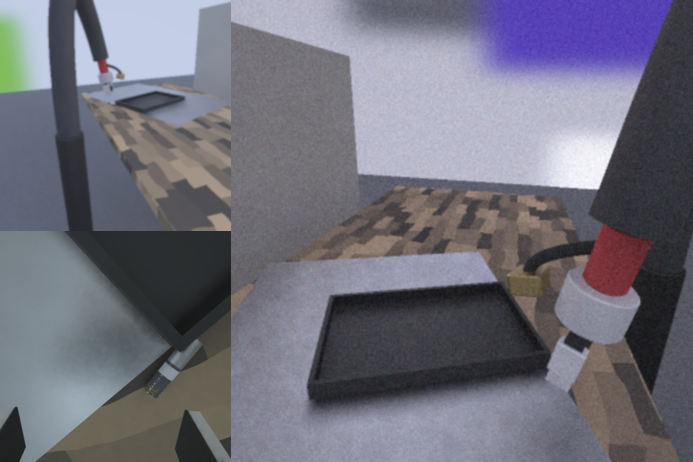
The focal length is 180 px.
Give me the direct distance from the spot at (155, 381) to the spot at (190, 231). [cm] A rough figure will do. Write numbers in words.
nine centimetres
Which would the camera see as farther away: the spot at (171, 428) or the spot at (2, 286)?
the spot at (171, 428)
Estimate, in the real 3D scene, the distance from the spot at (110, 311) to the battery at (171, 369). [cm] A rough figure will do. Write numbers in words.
five centimetres
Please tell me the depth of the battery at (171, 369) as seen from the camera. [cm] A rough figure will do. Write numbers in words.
eleven centimetres
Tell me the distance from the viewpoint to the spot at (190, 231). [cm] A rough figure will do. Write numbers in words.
ten centimetres
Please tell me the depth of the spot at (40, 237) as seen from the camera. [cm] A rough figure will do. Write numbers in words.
ten centimetres
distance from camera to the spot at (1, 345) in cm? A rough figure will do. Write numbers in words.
twelve centimetres
